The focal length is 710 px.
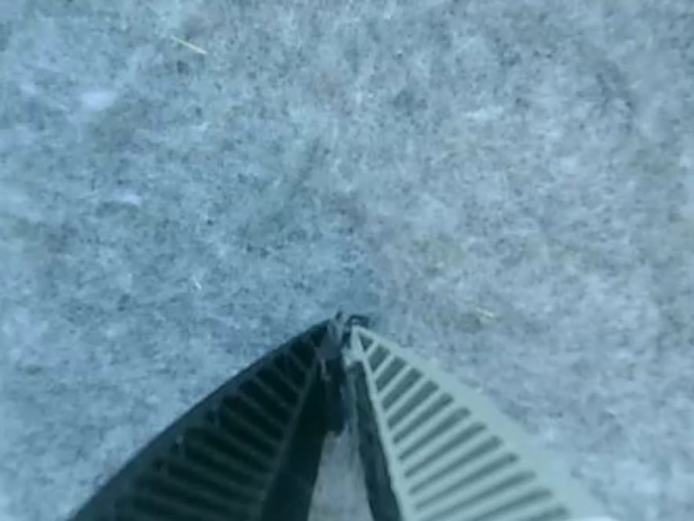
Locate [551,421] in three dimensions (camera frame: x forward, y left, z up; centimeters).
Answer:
(12.0, -3.4, -2.7)

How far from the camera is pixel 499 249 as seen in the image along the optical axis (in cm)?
11.6

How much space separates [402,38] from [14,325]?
82 millimetres

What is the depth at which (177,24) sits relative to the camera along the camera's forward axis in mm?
114

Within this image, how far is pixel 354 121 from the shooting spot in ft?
0.375

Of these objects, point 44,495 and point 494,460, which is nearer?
point 494,460

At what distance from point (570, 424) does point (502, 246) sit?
0.105ft

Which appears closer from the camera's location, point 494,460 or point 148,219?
point 494,460

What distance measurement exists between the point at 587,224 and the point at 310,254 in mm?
46

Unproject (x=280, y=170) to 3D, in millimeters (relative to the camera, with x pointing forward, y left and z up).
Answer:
(117, 11, 15)

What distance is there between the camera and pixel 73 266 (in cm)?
12.3

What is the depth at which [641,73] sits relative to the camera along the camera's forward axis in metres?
0.111

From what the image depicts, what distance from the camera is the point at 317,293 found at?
0.120 meters

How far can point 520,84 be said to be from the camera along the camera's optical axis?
0.112 metres

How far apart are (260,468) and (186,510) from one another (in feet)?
0.037

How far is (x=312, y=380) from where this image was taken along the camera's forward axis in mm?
110

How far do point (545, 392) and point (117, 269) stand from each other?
0.246 feet

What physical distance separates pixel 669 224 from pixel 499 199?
0.091 feet

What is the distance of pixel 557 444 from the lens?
12.1 centimetres

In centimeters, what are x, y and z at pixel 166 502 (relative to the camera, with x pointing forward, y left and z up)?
(8.5, 2.1, -2.8)

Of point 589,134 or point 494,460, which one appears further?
point 589,134
